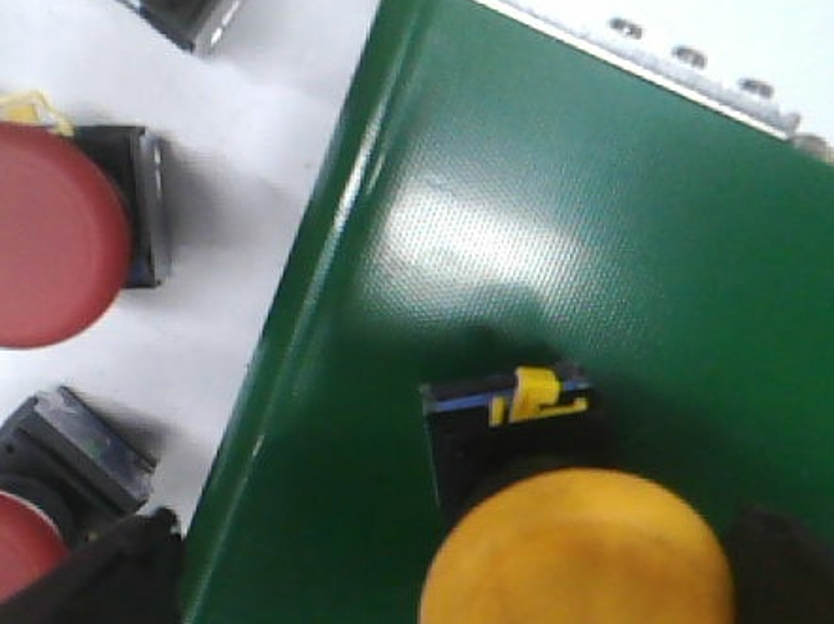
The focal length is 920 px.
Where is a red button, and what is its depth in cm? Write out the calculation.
Location: (6, 225)
Edges: (9, 125), (9, 345)
Span in the image = 345 − 125 = 220 px
Actual span ≈ 3.7 cm
Distance from the camera = focal length × actual span / span in the image = 920 × 3.7 / 220 = 15.5 cm
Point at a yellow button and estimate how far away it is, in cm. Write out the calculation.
Location: (576, 607)
Edges: (419, 619), (733, 619)
Span in the image = 733 − 419 = 314 px
Actual span ≈ 4.0 cm
Distance from the camera = focal length × actual span / span in the image = 920 × 4.0 / 314 = 11.7 cm
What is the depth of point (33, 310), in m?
0.16
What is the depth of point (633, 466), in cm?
18.7
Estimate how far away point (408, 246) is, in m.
0.17
